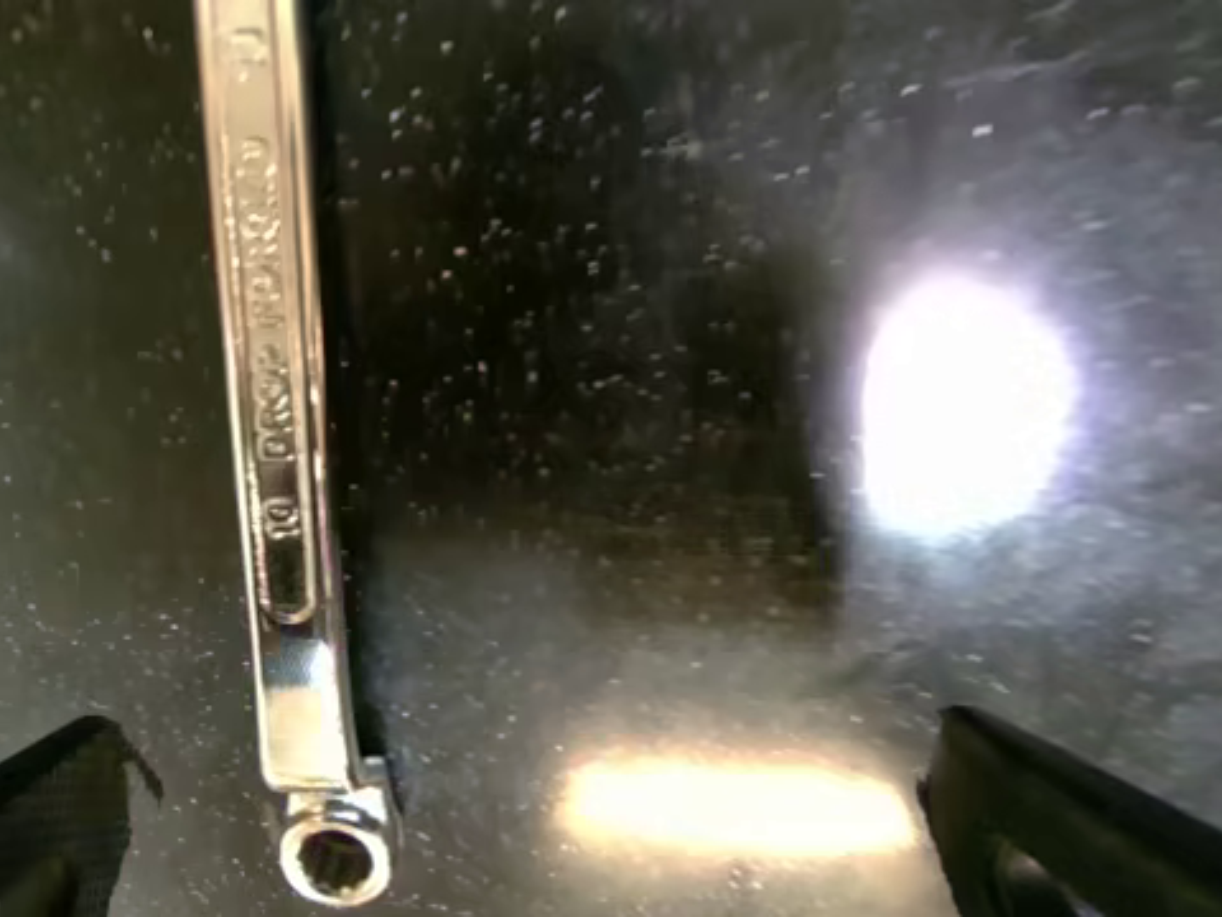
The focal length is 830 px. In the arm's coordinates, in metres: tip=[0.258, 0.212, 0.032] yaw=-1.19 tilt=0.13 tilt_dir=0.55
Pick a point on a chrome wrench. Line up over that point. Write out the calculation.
Chrome wrench: pixel (339, 829)
Spot straight below the gripper: (523, 655)
Offset right in the picture ≈ -0.028 m
Offset up in the picture ≈ -0.031 m
Picture right, in the arm's axes = (cos(yaw), sin(yaw)) = (cos(-1.19), sin(-1.19)) = (0.372, -0.928)
Picture up, in the arm's axes = (-sin(yaw), cos(yaw)) = (0.928, 0.372)
Move = offset right * picture right + offset up * picture up = -0.028 * (0.372, -0.928) + (-0.031) * (0.928, 0.372) = (-0.039, 0.014) m
New position = tip + move = (0.258, 0.212) + (-0.039, 0.014) = (0.219, 0.226) m
Length of the move = sqrt((-0.039)^2 + 0.014^2) = 0.041 m
Lined up to begin with (within 0.02 m)? 0.041 >= 0.02, so no
